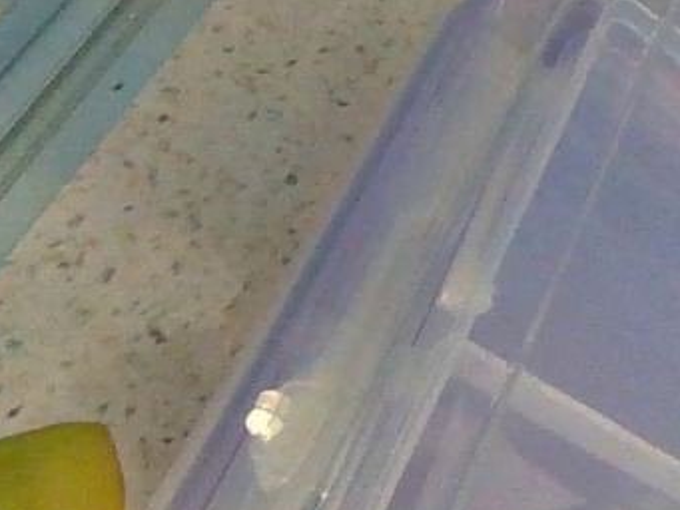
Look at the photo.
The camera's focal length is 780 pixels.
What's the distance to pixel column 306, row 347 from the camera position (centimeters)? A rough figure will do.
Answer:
It's about 20 cm away.
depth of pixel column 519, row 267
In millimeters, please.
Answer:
Pixel column 519, row 267 sits about 197 mm away.
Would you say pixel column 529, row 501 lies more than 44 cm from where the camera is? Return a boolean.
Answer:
false
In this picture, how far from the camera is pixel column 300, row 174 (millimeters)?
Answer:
It's 204 mm away.
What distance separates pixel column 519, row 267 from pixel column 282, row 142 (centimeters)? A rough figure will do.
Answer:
My estimate is 7 cm.
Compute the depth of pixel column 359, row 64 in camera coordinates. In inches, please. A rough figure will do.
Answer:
The camera is 8 in from pixel column 359, row 64.
